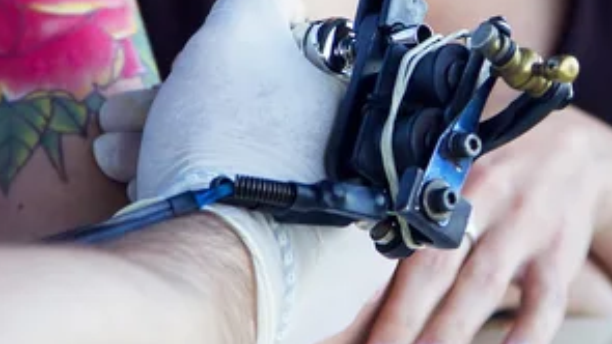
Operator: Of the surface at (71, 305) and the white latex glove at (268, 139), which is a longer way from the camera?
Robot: The white latex glove at (268, 139)
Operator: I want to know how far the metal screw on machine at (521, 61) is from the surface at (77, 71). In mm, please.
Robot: ~208 millimetres
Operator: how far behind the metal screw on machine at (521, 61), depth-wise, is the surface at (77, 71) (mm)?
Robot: ~148 millimetres
